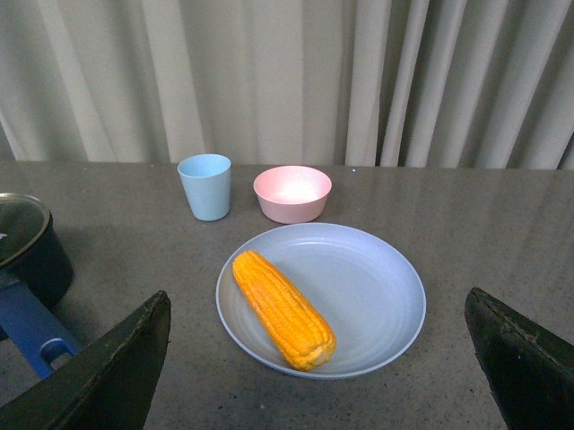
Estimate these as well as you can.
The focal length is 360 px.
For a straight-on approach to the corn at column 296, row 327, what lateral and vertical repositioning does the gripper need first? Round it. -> 0 centimeters to the left, 18 centimeters down.
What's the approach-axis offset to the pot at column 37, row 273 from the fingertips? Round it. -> About 22 centimeters.
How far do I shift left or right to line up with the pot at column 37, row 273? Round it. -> 27 centimeters to the left.
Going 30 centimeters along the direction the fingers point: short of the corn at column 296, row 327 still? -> Nope.
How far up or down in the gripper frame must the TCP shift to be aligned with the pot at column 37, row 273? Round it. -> 17 centimeters down.
